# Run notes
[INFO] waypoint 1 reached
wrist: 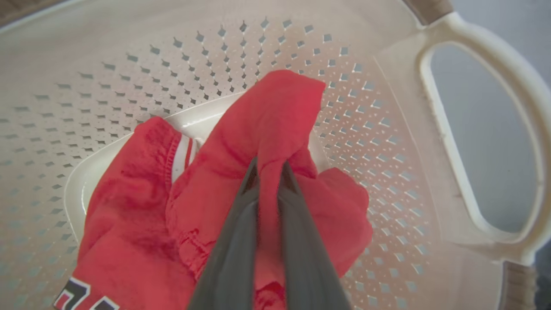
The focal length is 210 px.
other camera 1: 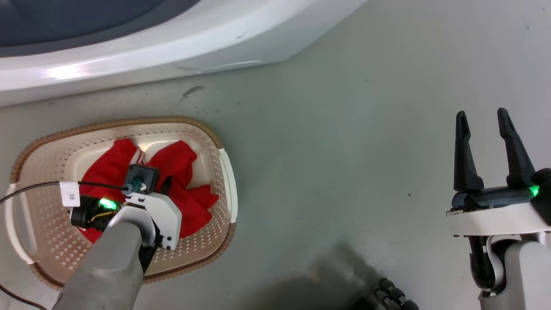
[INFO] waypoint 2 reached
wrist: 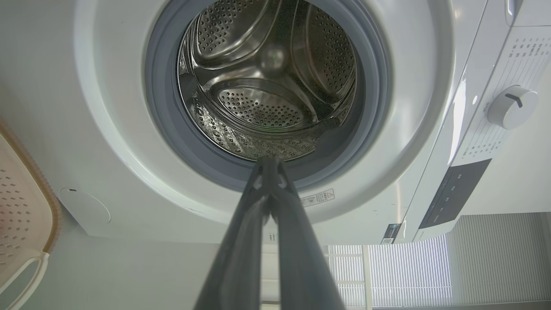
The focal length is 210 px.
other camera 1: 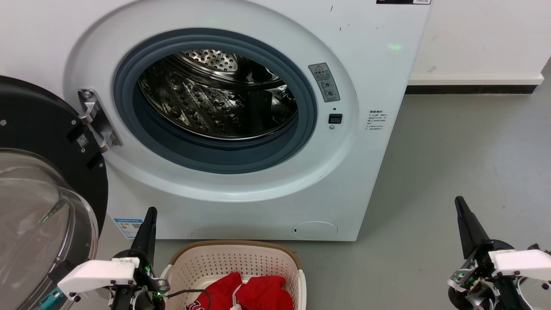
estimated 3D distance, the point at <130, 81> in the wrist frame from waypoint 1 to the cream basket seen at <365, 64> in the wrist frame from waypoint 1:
15.0cm
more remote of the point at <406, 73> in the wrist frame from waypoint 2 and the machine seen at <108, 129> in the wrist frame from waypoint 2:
the machine seen at <108, 129> in the wrist frame from waypoint 2
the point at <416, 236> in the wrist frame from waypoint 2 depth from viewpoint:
42.9cm
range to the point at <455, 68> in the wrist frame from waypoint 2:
25.1cm
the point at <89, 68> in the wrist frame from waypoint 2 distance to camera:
28.2cm
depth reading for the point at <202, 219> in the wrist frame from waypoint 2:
42.3cm
